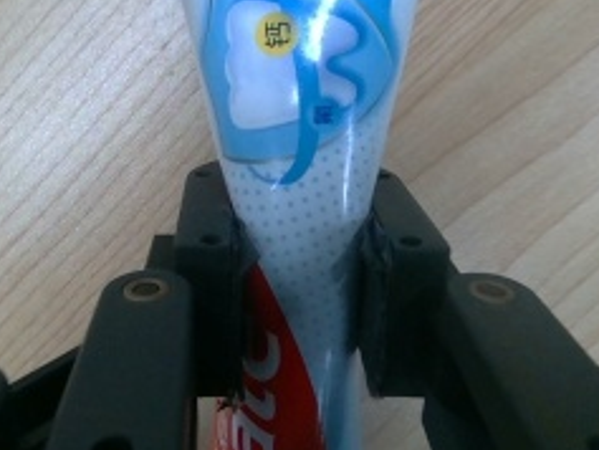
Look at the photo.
Input: How far is the tube at column 299, row 165 from where the picture was taken? Tell me briefly.
Output: It's about 7.4 centimeters away.
Input: What's the camera depth reading for pixel column 557, row 140? Tell me briefly.
Output: 12.0 centimeters.
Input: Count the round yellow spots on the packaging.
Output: Just one.
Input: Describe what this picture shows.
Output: A black two-fingered gripper is holding a blue, white and red toothpaste tube above a light wood-grain surface.
